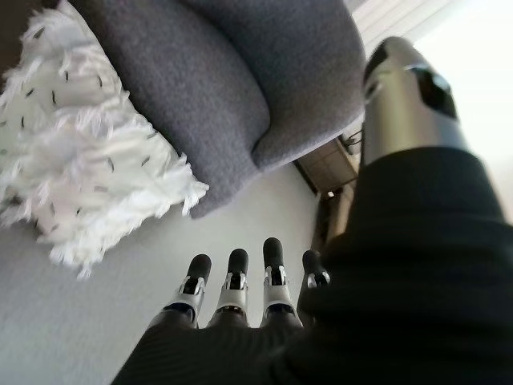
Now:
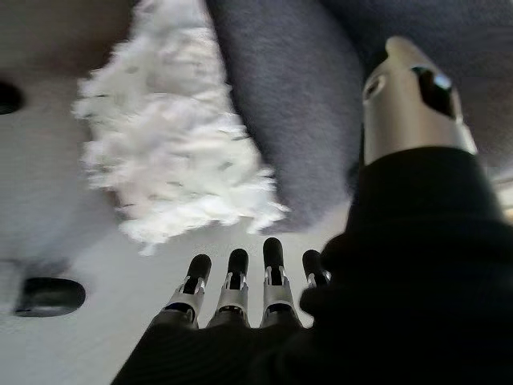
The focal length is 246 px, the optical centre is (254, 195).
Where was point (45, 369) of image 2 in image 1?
out of view
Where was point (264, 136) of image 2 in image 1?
[172, 130]
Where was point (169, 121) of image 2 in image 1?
[82, 131]
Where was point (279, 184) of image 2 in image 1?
[197, 167]
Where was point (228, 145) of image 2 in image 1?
[143, 143]
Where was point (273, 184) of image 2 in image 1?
[190, 168]
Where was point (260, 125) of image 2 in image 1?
[167, 121]
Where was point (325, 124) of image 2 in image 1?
[224, 113]
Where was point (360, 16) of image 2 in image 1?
[230, 19]
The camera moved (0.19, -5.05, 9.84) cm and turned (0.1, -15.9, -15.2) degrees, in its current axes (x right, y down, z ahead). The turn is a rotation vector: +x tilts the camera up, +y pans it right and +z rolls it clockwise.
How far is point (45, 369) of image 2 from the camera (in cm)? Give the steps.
Same point in image 1: out of view, so can't triangulate
Depth ≈ 45.9 cm
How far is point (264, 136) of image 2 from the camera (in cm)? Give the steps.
Same point in image 1: (172, 130)
Lens distortion: small
Without the rotation = (172, 130) rotated by (-0.1, 15.9, 15.2) degrees = (261, 124)
Shift in y = 124 − 136 = -12 px
Pixels from centre = 124 − 195 = -71 px
Depth = (focal length × move down − pixels from centre × move ahead) ÷ shift = (246 × (-5.05) − (-71) × 9.84) ÷ (-12) = (-1242.3 − (-698.64)) ÷ (-12) = -543.66 ÷ (-12) = 45.3 cm
